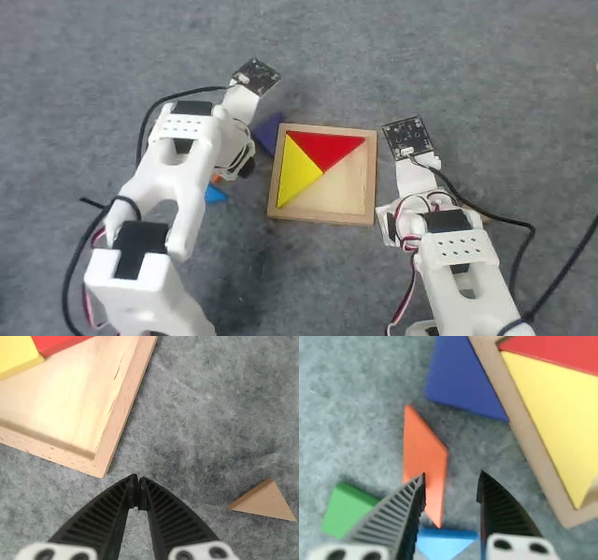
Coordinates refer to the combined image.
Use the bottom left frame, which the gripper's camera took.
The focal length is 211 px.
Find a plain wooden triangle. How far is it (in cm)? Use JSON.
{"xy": [264, 501], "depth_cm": 13.9}
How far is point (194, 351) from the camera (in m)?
0.14
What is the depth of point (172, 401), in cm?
14.2
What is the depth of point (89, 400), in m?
0.14
